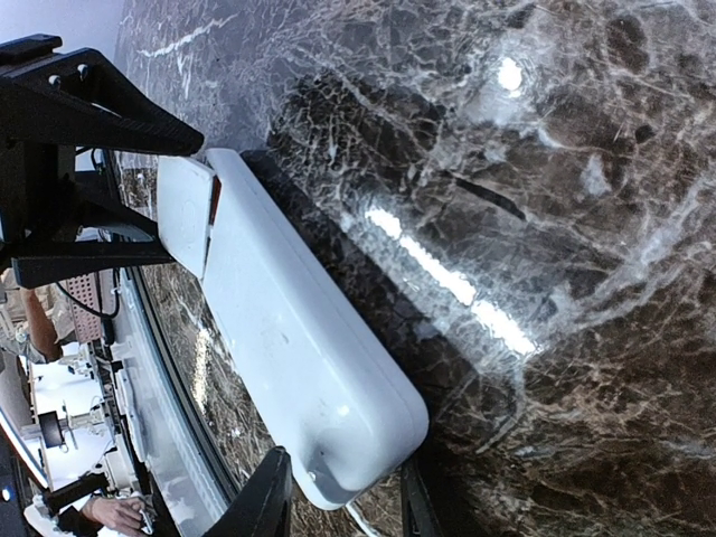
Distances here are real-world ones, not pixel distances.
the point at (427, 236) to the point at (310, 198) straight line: 4.5 centimeters
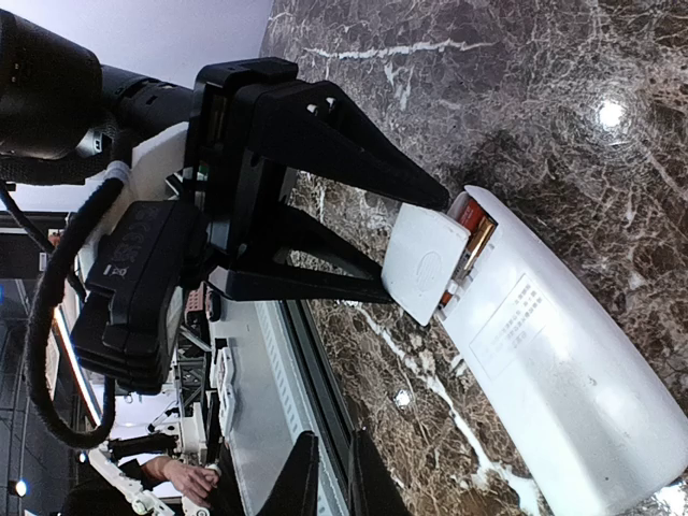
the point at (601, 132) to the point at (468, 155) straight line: 6.7 centimeters
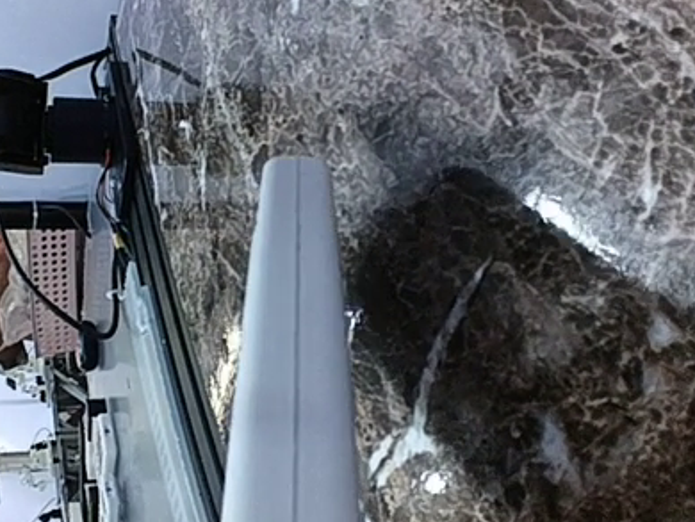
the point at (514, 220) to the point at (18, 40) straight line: 70.4 centimeters
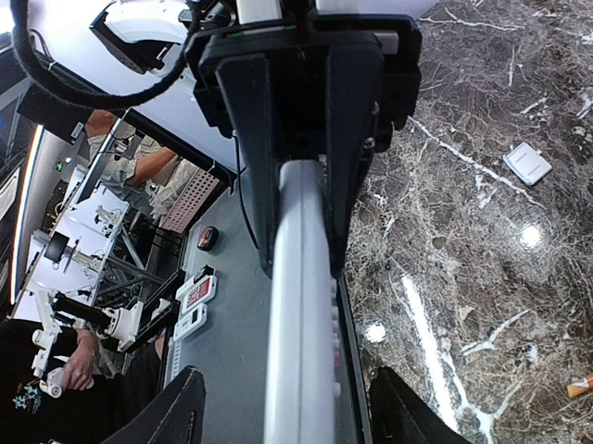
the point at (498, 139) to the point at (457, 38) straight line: 25.9 centimeters
